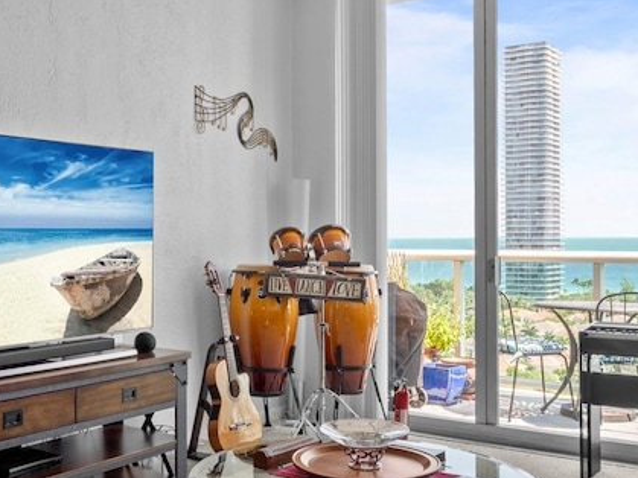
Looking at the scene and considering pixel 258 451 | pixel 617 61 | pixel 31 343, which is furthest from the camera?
pixel 617 61

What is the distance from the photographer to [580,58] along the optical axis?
4.32 m

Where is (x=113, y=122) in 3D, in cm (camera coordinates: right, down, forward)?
(-98, -56, 371)

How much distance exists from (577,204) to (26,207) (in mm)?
2821

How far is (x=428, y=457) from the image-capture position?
2280 millimetres

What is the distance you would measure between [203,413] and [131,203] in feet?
3.73

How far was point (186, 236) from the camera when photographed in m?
4.15

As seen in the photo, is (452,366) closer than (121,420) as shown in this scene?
No

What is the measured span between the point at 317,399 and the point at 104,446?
173 cm

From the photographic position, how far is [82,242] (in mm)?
3256

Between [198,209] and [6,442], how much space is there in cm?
190

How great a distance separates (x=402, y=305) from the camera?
481 centimetres

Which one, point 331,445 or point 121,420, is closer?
point 331,445

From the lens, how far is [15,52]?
10.6ft

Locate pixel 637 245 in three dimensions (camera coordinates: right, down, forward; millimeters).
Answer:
(1604, 35, 4150)

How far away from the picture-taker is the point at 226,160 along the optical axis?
445cm

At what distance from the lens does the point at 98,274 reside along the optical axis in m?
3.32

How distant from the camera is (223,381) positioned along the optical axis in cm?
351

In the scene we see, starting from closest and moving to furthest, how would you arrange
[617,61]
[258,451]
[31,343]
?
[258,451], [31,343], [617,61]

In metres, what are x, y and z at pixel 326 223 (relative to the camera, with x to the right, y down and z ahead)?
(0.04, -0.10, 4.88)

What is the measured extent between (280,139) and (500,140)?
4.34 ft

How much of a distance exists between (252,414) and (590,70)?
251 centimetres
